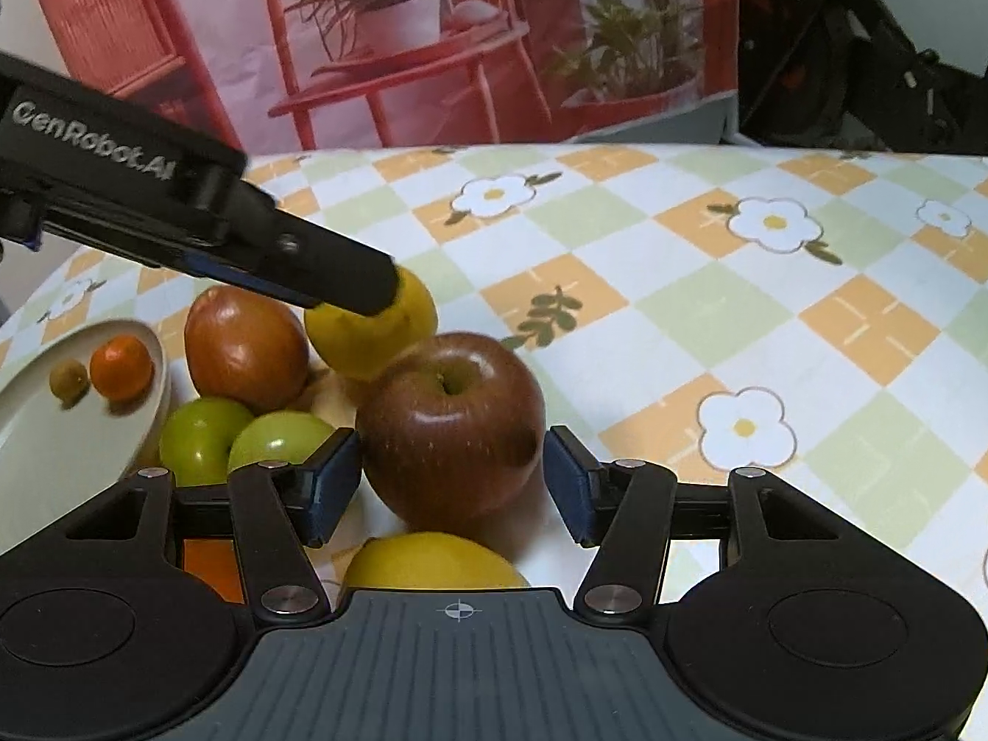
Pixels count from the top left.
1. If the orange at pixel column 119, row 364 were shoved straight toward the dark red apple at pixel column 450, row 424, which way would it slide in the camera's view, left or right?
right
2. Leaving out the nearer of the yellow fruit at pixel column 353, row 345 and the dark red apple to the camera, is the yellow fruit at pixel column 353, row 345 the one left?
yes
3. By the rule that equal-sized things look smaller with distance, which of two equal-sized objects at these positions would seem largest, the yellow fruit at pixel column 353, row 345 or the dark red apple?
the dark red apple
4. If you guide a person facing the camera toward the pale plate at pixel column 34, row 457 by clock directions, with 12 straight ahead, is it closer to 9 o'clock or 3 o'clock?
3 o'clock
5. Filling the blank in 'the orange at pixel column 119, row 364 is to the ___ of the dark red apple', which word makes it true, right or left?
left
